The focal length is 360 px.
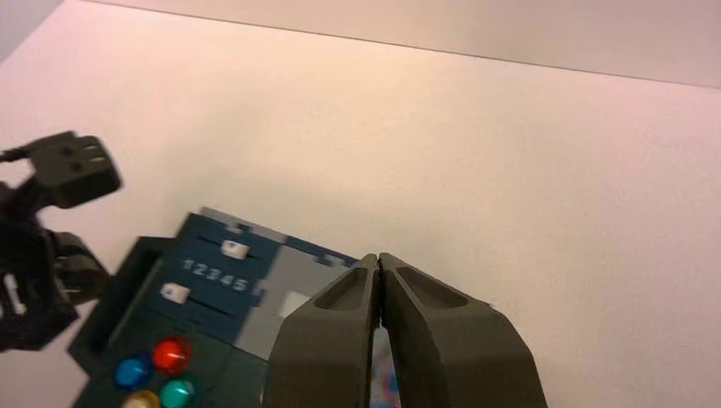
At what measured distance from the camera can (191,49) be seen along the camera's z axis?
0.61 meters

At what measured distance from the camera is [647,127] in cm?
46.1

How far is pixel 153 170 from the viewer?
0.50m

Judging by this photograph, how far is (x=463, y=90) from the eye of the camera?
513 mm

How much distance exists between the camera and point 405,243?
1.384 feet

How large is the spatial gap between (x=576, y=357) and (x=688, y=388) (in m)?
0.10

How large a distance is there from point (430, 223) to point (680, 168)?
12.18 inches

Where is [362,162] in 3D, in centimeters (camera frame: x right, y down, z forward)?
(1.0, -5.7, 47.5)

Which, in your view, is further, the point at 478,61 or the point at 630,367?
the point at 478,61

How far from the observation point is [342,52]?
1.866 ft

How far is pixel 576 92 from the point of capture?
495mm

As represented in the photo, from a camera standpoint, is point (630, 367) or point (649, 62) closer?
point (630, 367)

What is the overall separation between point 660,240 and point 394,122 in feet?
1.11

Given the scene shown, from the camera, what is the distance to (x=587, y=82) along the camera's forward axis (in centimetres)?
50.0

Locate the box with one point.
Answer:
(212, 297)

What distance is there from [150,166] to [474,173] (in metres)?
0.44

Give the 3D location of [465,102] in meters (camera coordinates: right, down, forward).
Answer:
(0.154, -0.145, 0.504)

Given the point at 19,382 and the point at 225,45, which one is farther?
the point at 225,45
